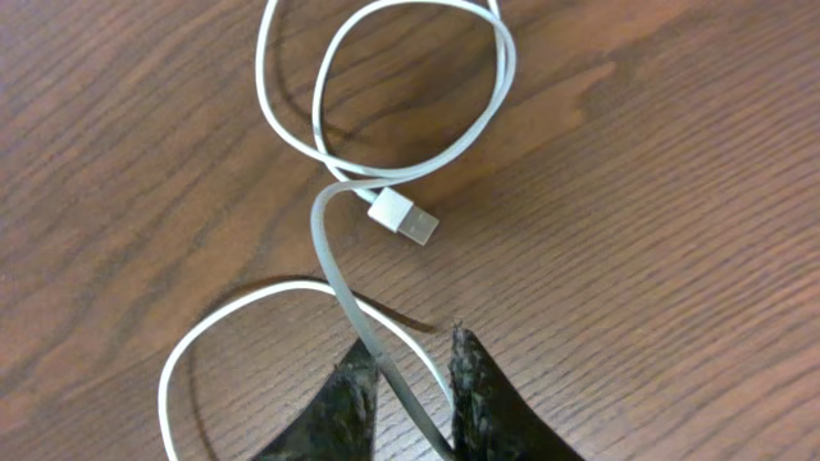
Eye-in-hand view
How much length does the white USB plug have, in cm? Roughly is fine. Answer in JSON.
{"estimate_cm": 3}
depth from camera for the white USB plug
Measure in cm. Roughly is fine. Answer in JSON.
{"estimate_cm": 17}
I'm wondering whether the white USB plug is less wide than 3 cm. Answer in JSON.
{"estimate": true}
